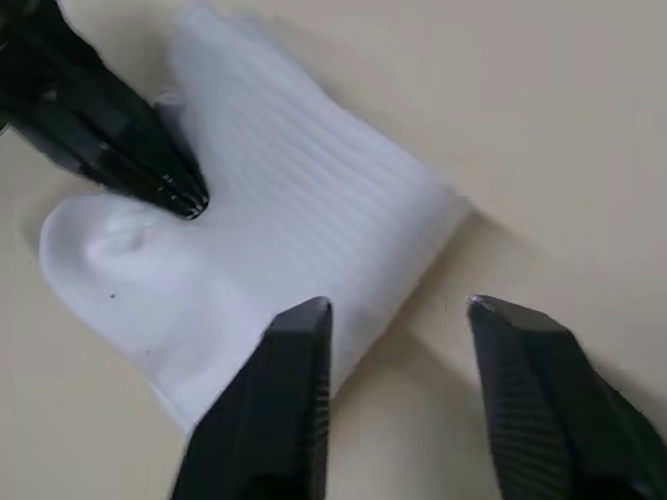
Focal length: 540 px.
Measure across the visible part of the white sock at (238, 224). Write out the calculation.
True size ≈ 9.2 cm
Opposite edges: (127, 357), (337, 107)
Size in the image = √((337 − 127)² + (357 − 107)²) = 326 px
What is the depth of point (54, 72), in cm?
15.2
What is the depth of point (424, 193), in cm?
12.5
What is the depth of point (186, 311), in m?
0.15
